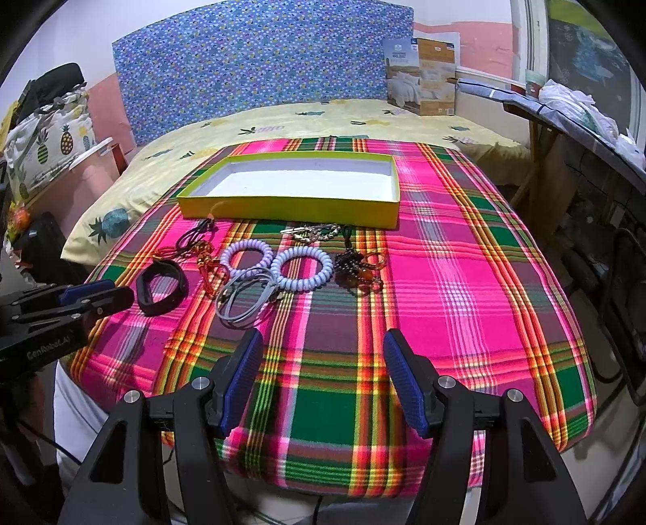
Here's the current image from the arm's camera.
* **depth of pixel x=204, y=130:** 104 centimeters
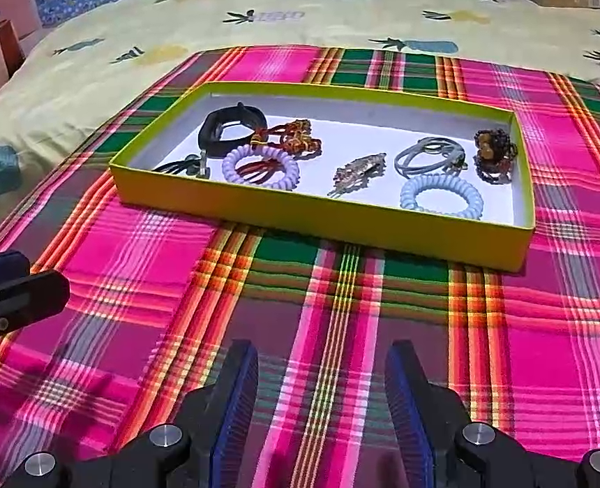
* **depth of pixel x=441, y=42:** 74 centimeters
